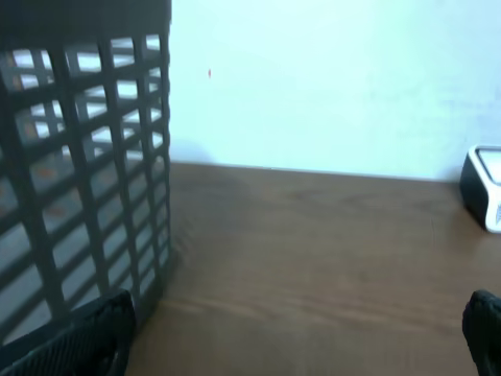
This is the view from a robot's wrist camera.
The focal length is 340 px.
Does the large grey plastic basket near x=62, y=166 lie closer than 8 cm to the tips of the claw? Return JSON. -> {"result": false}
